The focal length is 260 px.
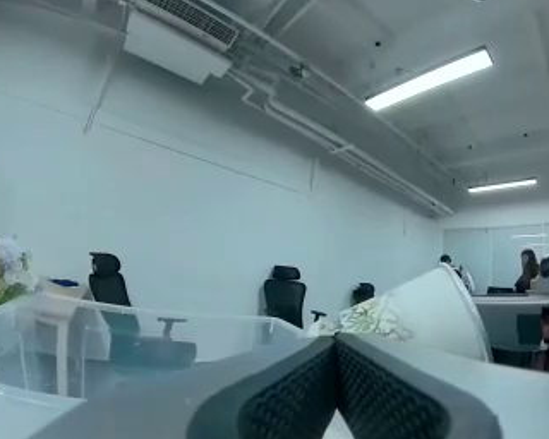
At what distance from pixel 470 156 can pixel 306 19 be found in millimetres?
3979

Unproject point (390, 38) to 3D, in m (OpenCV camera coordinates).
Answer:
(1.146, -1.946, 2.190)

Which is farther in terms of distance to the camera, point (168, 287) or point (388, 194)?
point (388, 194)

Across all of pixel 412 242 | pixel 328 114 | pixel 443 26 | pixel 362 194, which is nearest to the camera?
pixel 443 26

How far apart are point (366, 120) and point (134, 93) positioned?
297.2 cm

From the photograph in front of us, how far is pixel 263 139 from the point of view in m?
3.064

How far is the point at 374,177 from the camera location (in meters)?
3.787

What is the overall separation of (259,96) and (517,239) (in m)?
5.205

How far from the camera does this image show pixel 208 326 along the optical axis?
0.672 metres

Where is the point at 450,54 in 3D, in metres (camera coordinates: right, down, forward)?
(1.874, -1.876, 2.115)

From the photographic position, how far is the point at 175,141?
100.05 inches

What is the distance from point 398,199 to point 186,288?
12.602 ft

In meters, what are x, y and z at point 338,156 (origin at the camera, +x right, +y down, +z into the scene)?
(0.940, -0.942, 3.699)

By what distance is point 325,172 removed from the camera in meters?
3.522

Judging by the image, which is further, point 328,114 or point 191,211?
point 328,114

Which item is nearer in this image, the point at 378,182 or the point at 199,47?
the point at 199,47

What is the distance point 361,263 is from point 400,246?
46.07 inches

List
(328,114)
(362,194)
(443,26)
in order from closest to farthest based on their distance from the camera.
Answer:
(443,26), (328,114), (362,194)

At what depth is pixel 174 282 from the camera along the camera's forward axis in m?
2.470

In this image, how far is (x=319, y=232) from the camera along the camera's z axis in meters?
3.386

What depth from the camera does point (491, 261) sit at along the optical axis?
3.954 m

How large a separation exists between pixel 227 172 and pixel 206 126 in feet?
1.788

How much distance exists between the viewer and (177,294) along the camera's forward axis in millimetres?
2474
